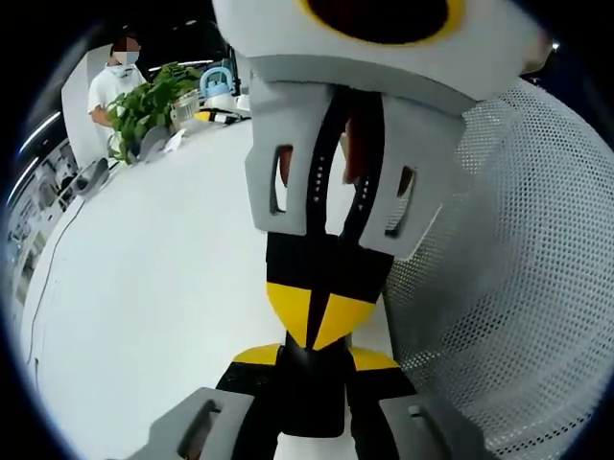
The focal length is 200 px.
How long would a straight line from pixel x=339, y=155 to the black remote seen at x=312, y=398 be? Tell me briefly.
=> roughly 32.3 cm
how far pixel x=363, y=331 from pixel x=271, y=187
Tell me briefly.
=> ~11.3 cm
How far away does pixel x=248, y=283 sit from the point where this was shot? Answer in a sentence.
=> The depth is 15.7 cm.
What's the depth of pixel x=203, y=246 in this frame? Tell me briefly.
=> Depth: 18.1 cm.
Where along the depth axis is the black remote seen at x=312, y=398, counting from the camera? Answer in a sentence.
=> It's roughly 8.4 cm from the lens.
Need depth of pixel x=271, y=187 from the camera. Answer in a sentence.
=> The camera is 7.3 cm from pixel x=271, y=187.
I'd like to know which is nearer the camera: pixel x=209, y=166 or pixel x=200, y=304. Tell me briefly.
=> Should be pixel x=200, y=304.
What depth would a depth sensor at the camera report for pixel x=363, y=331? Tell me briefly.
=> Depth: 13.3 cm.
